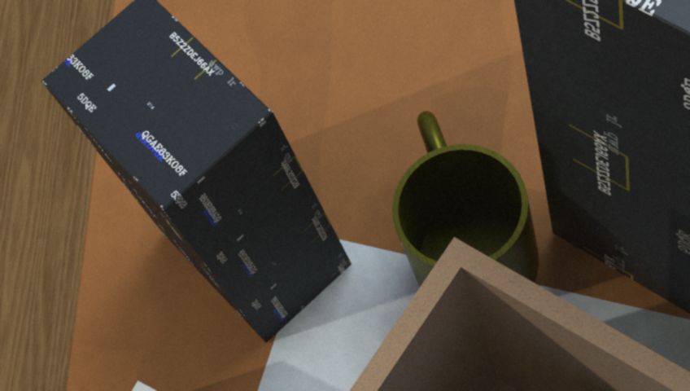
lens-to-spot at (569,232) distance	791 mm
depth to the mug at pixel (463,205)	820 mm
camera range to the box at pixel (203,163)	650 mm
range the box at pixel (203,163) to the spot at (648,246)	226 mm
